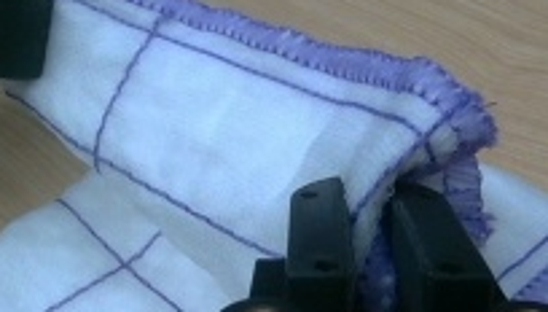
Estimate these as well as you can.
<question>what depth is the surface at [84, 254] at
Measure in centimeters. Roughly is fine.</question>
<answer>17 cm</answer>
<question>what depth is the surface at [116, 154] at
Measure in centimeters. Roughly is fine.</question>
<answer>13 cm</answer>
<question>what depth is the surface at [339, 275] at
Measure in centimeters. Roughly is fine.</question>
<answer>7 cm</answer>
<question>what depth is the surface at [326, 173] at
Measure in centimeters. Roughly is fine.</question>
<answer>10 cm</answer>
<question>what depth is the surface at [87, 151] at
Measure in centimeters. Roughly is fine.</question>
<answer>14 cm</answer>
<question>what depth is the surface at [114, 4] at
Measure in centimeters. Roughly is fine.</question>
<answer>14 cm</answer>
